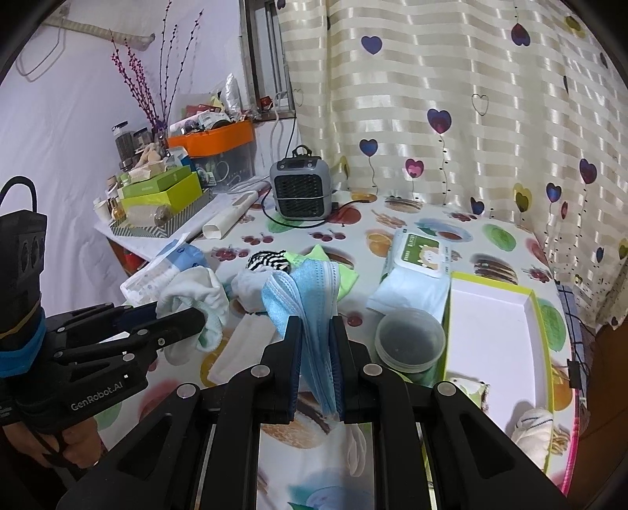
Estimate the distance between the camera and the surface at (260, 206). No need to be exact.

About 60 centimetres

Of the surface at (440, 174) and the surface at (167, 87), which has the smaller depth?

The surface at (440, 174)

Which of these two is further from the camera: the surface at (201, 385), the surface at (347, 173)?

The surface at (347, 173)

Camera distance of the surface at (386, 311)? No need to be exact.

About 27 centimetres

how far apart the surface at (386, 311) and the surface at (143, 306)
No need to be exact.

About 25 centimetres

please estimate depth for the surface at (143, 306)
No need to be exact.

About 15 centimetres

